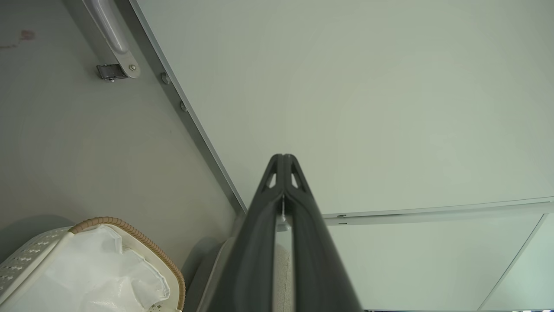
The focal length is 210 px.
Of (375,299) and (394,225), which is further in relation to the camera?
(375,299)

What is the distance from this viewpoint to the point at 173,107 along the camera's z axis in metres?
0.703

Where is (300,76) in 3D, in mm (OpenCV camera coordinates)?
(62, -195, 563)

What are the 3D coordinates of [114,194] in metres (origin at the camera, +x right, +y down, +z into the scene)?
(-0.379, 0.107, 0.478)

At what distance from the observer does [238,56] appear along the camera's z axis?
0.555 m

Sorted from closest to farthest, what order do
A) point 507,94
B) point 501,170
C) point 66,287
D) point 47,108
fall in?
1. point 66,287
2. point 47,108
3. point 507,94
4. point 501,170

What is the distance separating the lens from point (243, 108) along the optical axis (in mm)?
645

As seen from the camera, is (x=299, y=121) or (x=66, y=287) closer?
(x=66, y=287)

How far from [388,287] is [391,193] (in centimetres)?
72.3

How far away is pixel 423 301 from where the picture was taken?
1.154m

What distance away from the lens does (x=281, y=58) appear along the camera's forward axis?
1.783 ft

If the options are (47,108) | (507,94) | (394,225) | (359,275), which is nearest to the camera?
(47,108)

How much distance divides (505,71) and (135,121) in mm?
932

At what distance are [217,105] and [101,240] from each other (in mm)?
442

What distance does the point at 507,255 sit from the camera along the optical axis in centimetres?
83.6

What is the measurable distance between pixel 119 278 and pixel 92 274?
2.14 inches

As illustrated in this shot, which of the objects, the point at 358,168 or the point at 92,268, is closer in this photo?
the point at 92,268

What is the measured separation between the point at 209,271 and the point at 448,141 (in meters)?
0.817

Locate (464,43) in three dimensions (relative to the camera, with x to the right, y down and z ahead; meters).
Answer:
(0.419, -0.237, 0.451)

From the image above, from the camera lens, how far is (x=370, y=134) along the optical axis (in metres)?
0.632

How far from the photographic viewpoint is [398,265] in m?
0.990

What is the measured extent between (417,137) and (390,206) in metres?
0.321

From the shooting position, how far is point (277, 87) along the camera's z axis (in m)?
0.590
